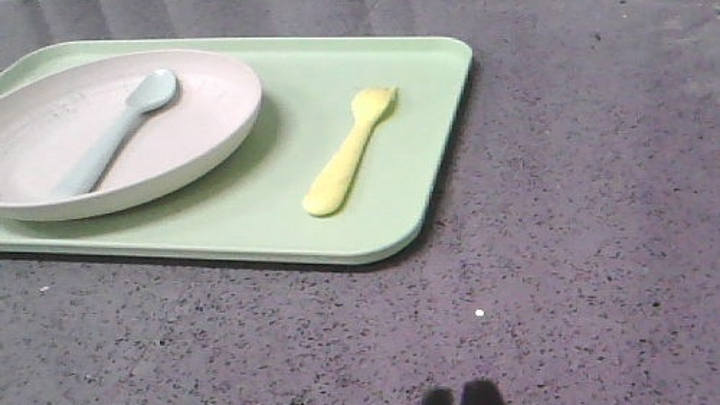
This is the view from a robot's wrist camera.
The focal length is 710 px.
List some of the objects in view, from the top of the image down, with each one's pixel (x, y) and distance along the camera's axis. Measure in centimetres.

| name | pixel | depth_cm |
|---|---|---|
| light blue spoon | [159, 87] | 51.8 |
| light pink plate | [45, 124] | 50.2 |
| yellow plastic spoon | [327, 192] | 41.4 |
| green tray | [246, 208] | 41.5 |

